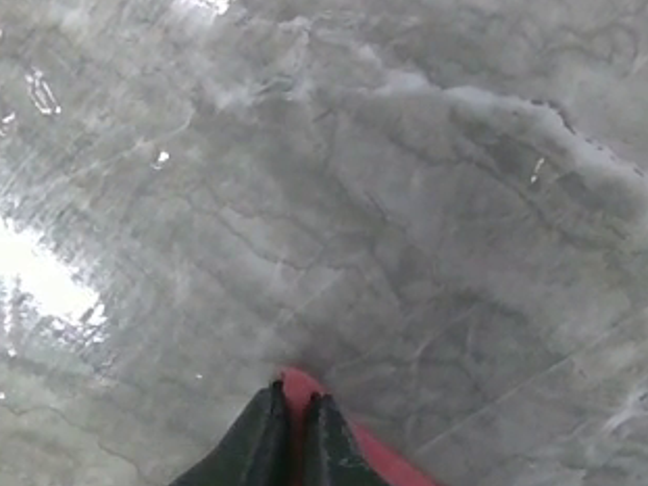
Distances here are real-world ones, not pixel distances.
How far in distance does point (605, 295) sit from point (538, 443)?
0.103ft

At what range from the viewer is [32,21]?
136 mm

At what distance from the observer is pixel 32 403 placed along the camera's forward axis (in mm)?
150

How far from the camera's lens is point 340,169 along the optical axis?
14.2cm

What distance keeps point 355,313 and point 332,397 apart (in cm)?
1.6

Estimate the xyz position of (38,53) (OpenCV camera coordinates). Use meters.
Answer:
(-0.047, -0.031, 0.137)

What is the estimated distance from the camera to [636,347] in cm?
15.1

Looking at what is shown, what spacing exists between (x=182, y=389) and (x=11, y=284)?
36 mm

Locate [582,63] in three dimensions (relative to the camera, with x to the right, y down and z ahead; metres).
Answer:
(0.044, -0.030, 0.140)

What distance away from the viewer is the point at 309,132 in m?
0.141

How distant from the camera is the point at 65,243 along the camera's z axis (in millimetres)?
144

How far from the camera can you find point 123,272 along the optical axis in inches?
5.72

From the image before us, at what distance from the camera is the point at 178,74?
0.138 metres

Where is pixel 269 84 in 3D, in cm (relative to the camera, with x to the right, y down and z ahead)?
(-0.9, -2.6, 13.9)

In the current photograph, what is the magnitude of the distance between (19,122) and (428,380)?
85mm

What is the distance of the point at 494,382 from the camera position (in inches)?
5.97

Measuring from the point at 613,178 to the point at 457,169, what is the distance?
2.8 cm

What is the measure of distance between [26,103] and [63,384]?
1.99 inches
